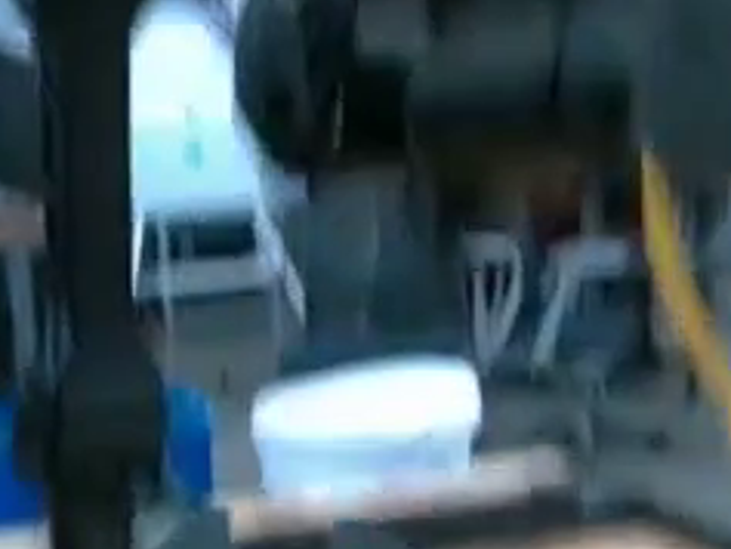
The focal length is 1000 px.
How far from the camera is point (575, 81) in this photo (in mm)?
244

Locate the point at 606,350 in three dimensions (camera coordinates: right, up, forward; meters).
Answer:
(0.826, -0.280, 3.725)

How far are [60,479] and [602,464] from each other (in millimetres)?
3085

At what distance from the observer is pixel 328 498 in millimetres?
756

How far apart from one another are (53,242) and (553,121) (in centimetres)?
34.1

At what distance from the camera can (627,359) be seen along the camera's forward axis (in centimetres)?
387.9

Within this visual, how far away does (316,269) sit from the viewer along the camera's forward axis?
309.8 cm

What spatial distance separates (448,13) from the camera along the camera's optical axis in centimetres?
28.1

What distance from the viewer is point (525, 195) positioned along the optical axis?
0.27m

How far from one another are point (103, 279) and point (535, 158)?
0.33 metres

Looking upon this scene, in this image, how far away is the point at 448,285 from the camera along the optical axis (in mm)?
3057

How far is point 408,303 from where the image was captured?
304.9 cm

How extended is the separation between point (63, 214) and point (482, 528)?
0.34m

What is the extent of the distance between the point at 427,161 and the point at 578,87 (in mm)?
53

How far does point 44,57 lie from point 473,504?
41.0 centimetres

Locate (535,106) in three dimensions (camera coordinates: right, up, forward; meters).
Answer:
(0.038, 0.039, 0.254)

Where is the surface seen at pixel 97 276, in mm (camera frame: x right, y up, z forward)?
(-146, -1, 528)

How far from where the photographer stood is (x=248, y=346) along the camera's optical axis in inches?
186.03
